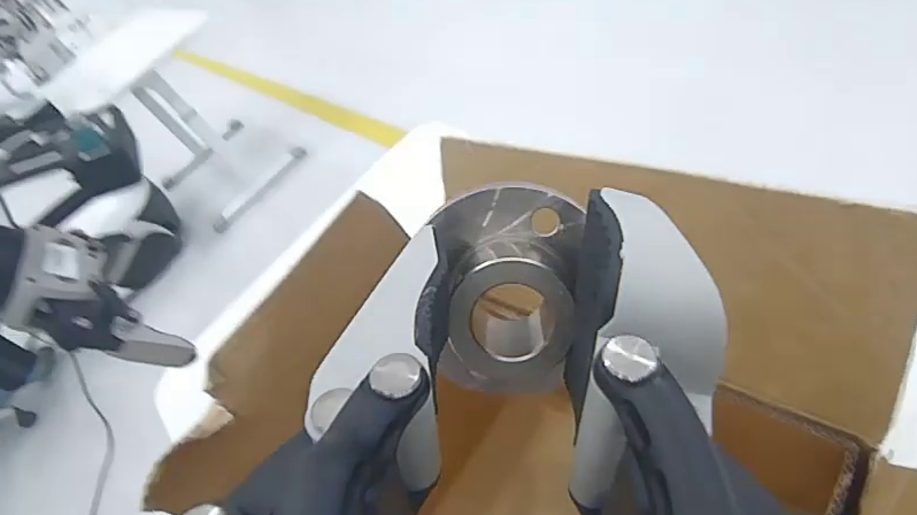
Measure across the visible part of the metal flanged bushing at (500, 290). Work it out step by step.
Actual size ≈ 4.7 cm
Opposite edges: (491, 390), (511, 185)
Size in pixels = √((511 − 491)² + (390 − 185)²) = 206 px
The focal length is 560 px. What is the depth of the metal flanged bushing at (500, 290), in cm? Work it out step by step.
Distance = focal length × actual size ÷ size in pixels = 560 × 4.7 ÷ 206 = 12.8 cm
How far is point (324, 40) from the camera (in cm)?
284.0
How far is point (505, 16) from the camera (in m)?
2.322
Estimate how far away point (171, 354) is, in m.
0.384
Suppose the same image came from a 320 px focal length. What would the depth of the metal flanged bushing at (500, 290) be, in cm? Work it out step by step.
Distance = focal length × actual size ÷ size in pixels = 320 × 4.7 ÷ 206 = 7.3 cm
